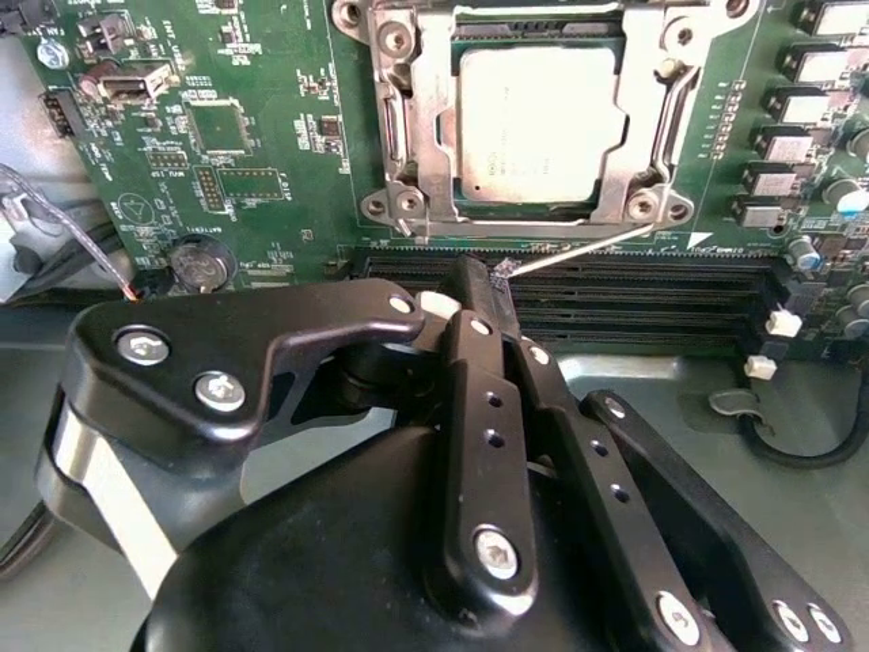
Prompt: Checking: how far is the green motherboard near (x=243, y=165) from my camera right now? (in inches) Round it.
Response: approximately 7in

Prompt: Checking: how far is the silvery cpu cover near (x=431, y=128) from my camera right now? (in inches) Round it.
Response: approximately 6in

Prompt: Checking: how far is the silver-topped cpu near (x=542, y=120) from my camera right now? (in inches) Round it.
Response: approximately 6in

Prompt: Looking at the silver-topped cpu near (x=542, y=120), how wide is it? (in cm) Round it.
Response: approximately 4cm

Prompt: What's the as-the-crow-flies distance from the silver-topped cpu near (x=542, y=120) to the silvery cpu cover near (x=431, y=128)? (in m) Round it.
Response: approximately 0.03m

